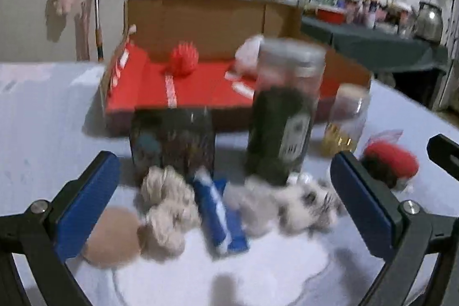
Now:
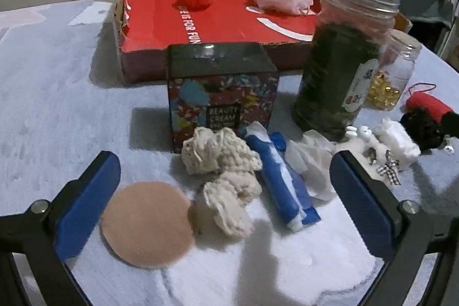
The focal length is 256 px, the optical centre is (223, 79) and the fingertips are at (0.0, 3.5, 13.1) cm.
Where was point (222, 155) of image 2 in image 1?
[164, 187]
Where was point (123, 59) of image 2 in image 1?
[107, 116]
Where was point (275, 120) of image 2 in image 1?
[228, 169]
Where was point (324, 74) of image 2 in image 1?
[262, 129]
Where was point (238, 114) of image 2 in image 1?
[185, 161]
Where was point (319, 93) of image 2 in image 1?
[260, 146]
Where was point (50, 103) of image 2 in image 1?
[49, 146]
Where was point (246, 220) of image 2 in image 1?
[177, 237]
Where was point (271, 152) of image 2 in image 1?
[211, 191]
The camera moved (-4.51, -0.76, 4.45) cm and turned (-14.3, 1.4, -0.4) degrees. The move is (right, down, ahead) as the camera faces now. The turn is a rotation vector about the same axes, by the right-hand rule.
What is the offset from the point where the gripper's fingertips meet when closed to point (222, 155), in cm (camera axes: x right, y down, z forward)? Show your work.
Match in image 1: (164, 187)
Lens distortion: too large to triangulate
Depth ≈ 13.5 cm
Right of the camera = (x − centre x) × depth / focal length = (222 − 223) × 13.5 / 256 = -0.1 cm
Down from the camera = (y − centre y) × depth / focal length = (155 − 79) × 13.5 / 256 = 4.0 cm
Offset = (right, down, depth) − fingertips = (-0.1, 4.0, 13.5) − (0.0, 3.5, 13.1) = (-0.1, 0.5, 0.4) cm
Between the fingers? yes
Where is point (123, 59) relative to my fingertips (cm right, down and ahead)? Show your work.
Match in image 1: (107, 116)
Lens distortion: too large to triangulate
Depth ≈ 20.4 cm
Right of the camera ≈ -8.4 cm
Down from the camera ≈ -1.7 cm
Offset = (right, down, depth) − fingertips = (-8.4, -1.7, 20.4) − (0.0, 3.5, 13.1) = (-8.4, -5.2, 7.3) cm
Between the fingers? no
